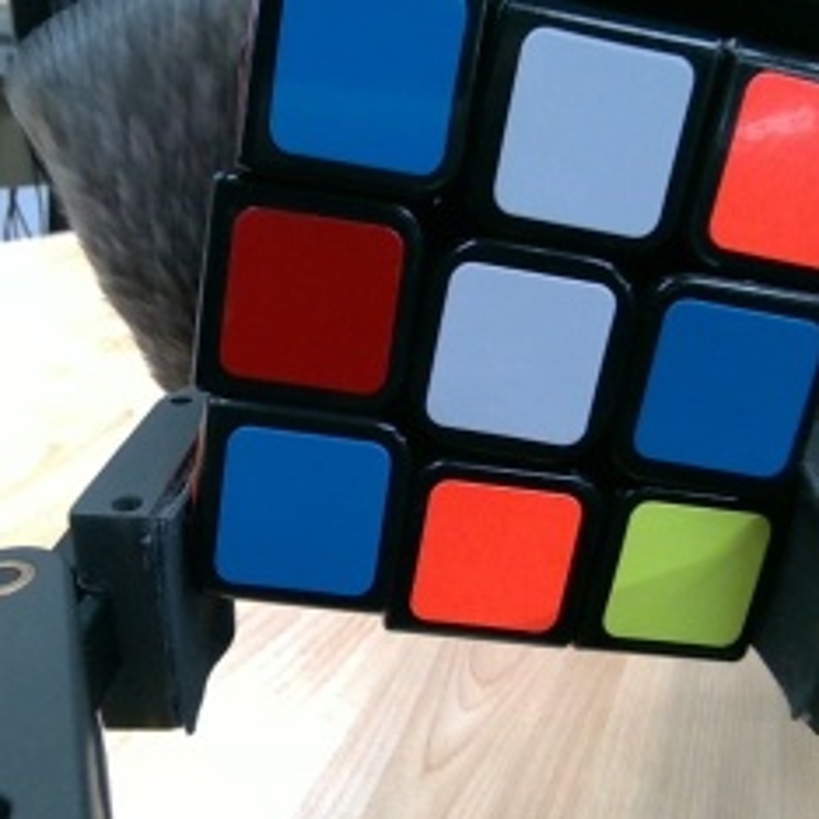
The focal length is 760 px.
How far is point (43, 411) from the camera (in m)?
0.385
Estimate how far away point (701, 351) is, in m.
0.075
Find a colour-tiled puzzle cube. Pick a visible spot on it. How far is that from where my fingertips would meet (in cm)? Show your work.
Where the fingertips would meet: at (451, 469), depth ~ 11.4 cm
Colour-tiled puzzle cube: at (551, 197), depth ~ 7.1 cm
Ahead = object depth - fingertip depth = 7.1 - 11.4 = -4.3 cm
Right of the fingertips ~ 0.6 cm
Down from the fingertips ~ -2.8 cm
Distance = sqrt(ahead**2 + right**2 + down**2) = sqrt((-4.3)**2 + 0.6**2 + (-2.8)**2) = 5.2 cm
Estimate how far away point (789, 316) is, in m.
0.075
